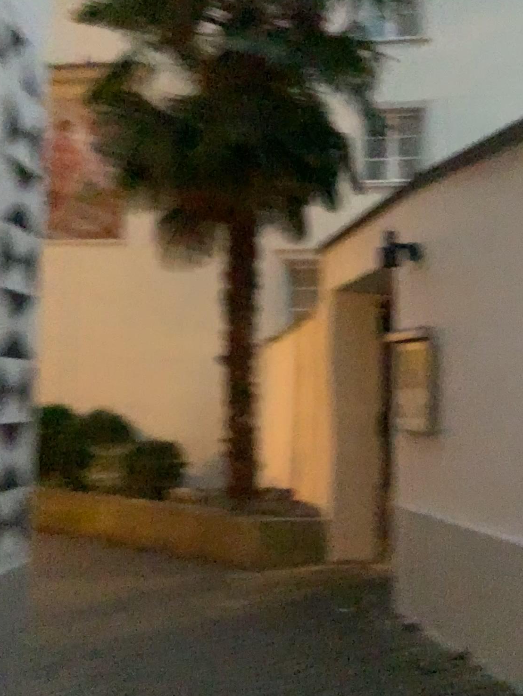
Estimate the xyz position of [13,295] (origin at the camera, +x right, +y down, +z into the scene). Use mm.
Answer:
(-1038, -220, 3194)

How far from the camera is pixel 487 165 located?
3.67 m

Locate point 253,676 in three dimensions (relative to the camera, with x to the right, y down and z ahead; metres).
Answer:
(-0.03, 1.51, 3.51)

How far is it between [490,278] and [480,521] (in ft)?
3.79

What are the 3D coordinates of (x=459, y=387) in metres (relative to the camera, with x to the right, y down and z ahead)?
(0.99, 0.20, 3.79)

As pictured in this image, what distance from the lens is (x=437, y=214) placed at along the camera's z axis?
4.09 metres

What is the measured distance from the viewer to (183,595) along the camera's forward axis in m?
5.02

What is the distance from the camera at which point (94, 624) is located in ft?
14.4

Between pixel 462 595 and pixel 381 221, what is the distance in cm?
230

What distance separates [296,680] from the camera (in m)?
3.44

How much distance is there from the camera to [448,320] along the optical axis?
3.92 meters

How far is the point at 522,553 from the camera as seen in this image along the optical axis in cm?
317

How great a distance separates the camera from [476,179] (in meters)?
3.76

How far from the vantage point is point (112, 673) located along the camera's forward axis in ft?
11.8
